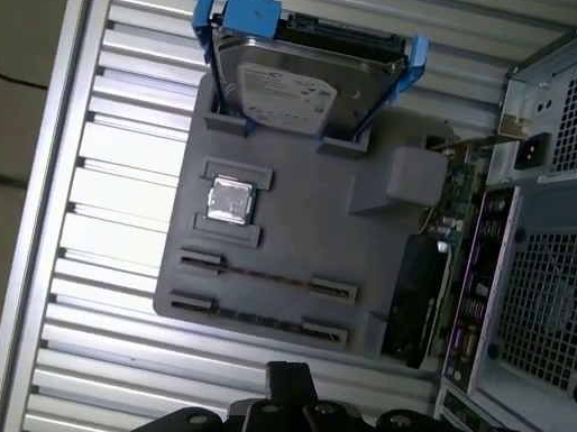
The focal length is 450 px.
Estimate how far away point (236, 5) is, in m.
0.215
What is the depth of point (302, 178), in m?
0.366
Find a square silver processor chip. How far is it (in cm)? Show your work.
Location: (229, 203)
Edge pixels: (207, 196), (252, 204)
Size in the image = √((252 - 207)² + (204 - 196)²) = 46 px
Physical size ≈ 3.6 cm
Depth = focal length × physical size / size in the image = 450 × 3.6 / 46 = 35.2 cm
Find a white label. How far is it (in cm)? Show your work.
Location: (284, 100)
Edge pixels: (240, 90), (328, 111)
Size in the image = √((328 - 240)² + (111 - 90)²) = 90 px
Physical size ≈ 5.9 cm
Depth = focal length × physical size / size in the image = 450 × 5.9 / 90 = 29.5 cm
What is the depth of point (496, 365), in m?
0.298
